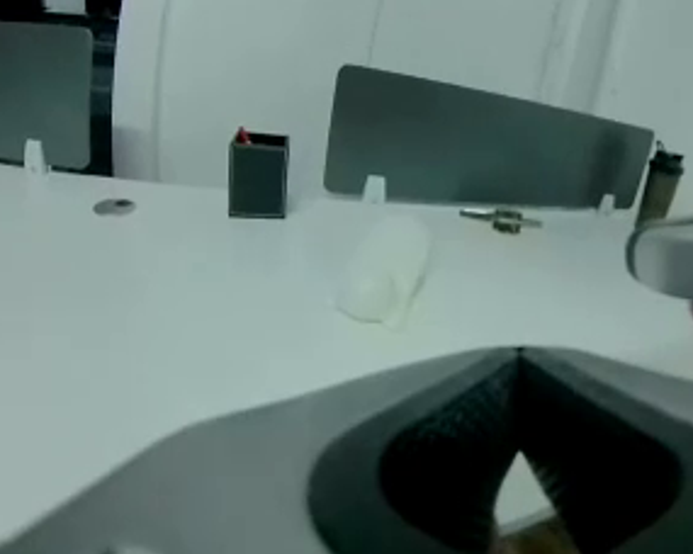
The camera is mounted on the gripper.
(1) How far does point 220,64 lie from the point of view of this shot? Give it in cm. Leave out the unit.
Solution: 74.2
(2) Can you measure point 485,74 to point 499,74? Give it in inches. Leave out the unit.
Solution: 1.8
